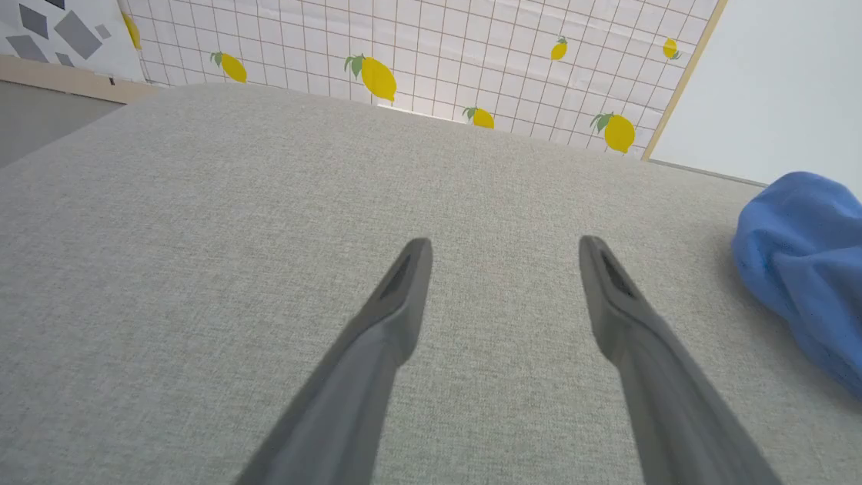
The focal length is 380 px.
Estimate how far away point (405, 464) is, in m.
0.145
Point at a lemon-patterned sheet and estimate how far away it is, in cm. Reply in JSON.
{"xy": [533, 48], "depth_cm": 77.1}
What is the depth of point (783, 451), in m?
0.175
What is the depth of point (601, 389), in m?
0.182
